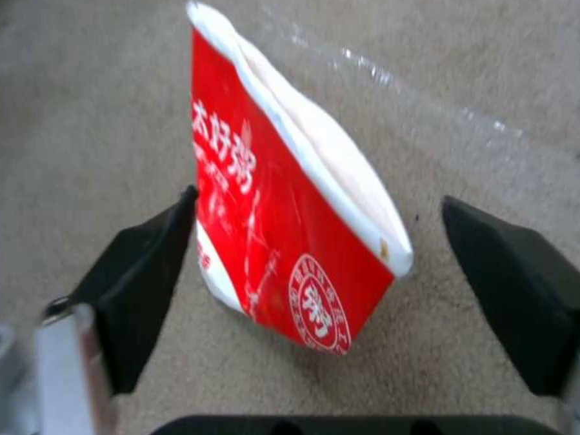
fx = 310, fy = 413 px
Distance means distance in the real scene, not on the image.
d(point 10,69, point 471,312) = 0.383 metres
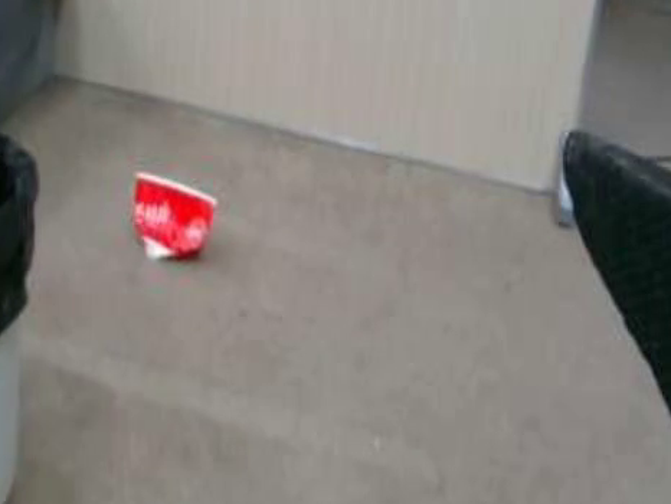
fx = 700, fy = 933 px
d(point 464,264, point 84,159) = 0.748 metres
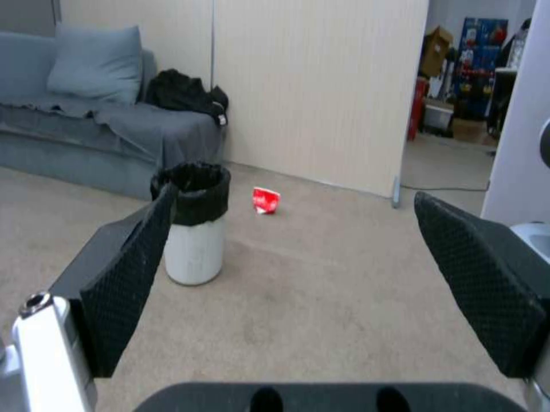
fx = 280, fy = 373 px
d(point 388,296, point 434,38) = 4.763 metres
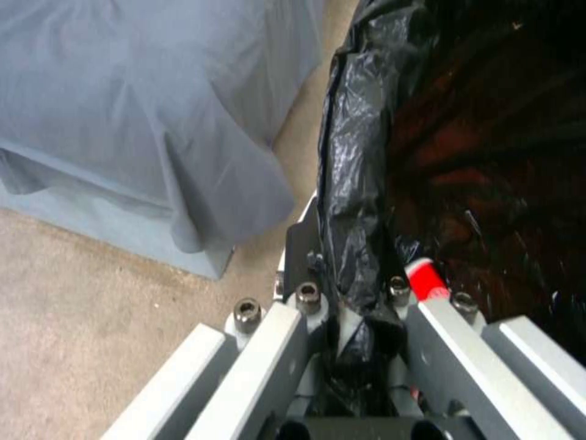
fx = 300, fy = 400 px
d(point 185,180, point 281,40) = 0.209 metres
